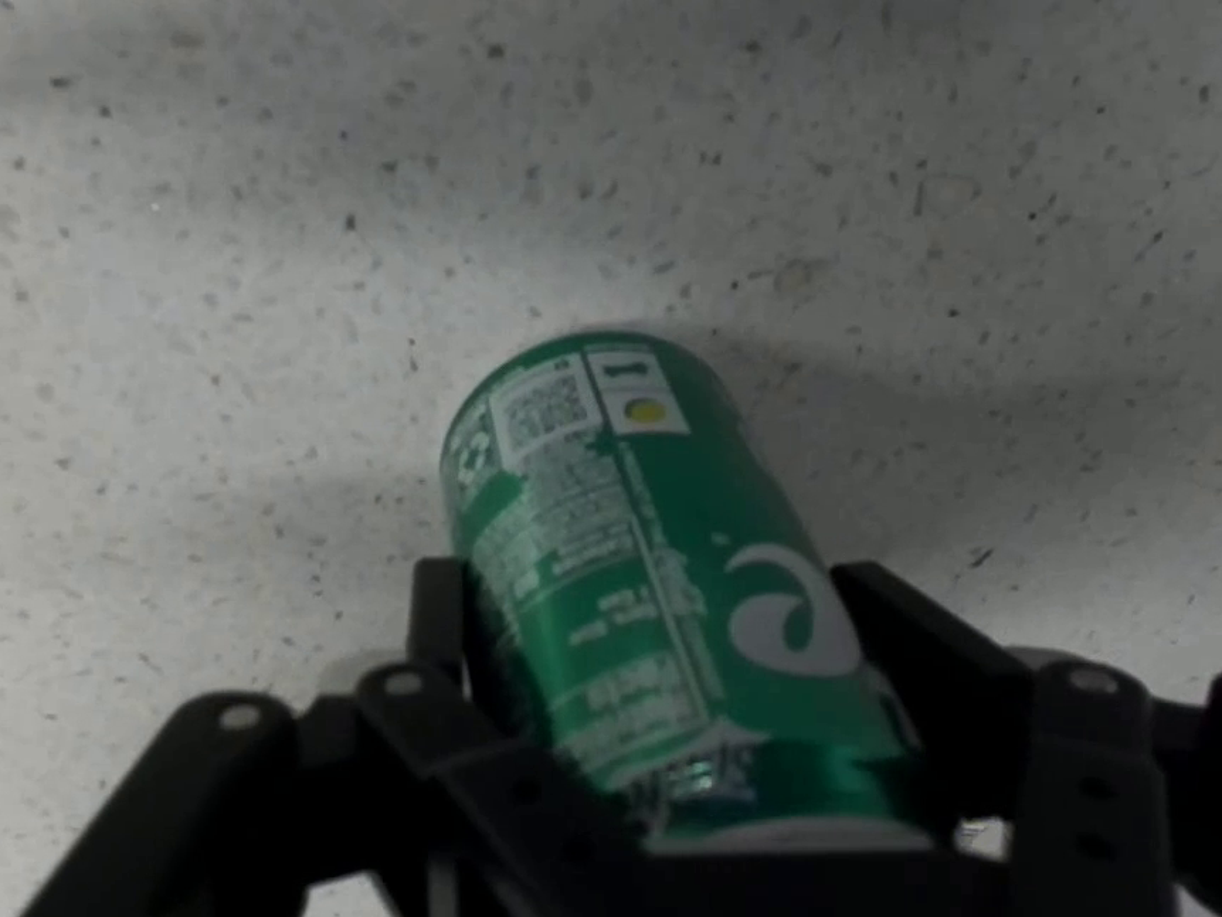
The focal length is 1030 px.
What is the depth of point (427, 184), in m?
0.17
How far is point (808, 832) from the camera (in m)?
0.12
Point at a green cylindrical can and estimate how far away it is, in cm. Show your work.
Pixel: (657, 590)
Opposite edges: (505, 712), (811, 543)
Size in the image = sqrt((811 - 505)^2 + (712 - 543)^2) = 350 px
True size ≈ 5.0 cm
Distance = focal length * true size / size in the image = 1030 * 5.0 / 350 = 14.7 cm
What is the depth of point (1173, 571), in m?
0.26
